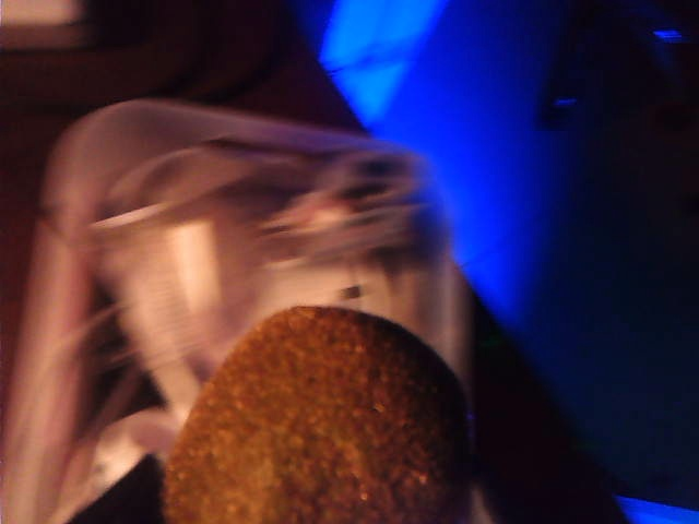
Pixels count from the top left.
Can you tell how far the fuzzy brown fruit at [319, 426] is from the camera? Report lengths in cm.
about 8 centimetres
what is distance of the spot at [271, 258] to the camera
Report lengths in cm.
about 19 centimetres
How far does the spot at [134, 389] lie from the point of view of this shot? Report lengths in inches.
about 7 inches
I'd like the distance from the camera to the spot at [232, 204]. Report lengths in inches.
about 7 inches
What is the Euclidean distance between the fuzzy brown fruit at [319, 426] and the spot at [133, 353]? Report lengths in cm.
about 13 centimetres
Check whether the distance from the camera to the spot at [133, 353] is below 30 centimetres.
yes
